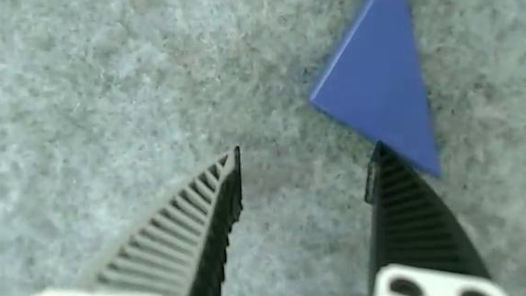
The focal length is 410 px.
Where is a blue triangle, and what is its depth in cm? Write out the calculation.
Location: (371, 85)
Edges: (315, 87), (419, 66)
Size in the image = √((419 − 315)² + (87 − 66)²) = 106 px
Real size ≈ 3.2 cm
Depth = focal length × real size ÷ size in the image = 410 × 3.2 ÷ 106 = 12.4 cm
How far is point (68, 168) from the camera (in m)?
0.126
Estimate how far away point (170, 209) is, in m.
0.096
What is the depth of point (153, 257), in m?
0.083
